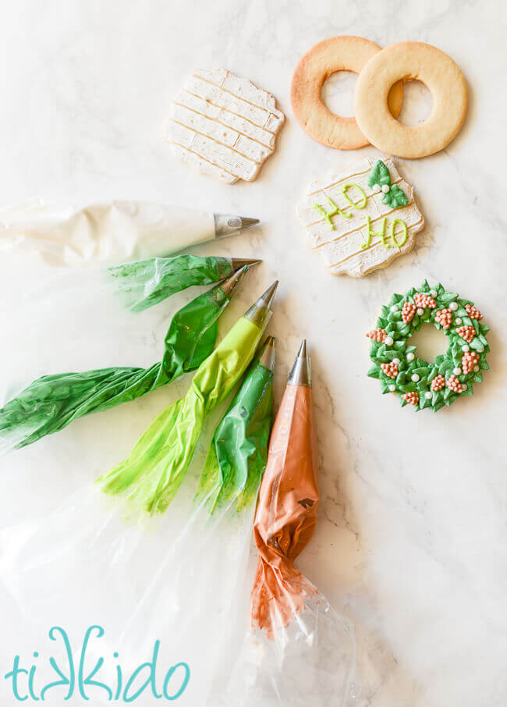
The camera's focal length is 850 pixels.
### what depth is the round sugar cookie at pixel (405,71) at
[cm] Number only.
61.0

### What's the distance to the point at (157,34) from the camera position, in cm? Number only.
63.6

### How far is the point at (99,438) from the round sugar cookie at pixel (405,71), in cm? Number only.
34.6

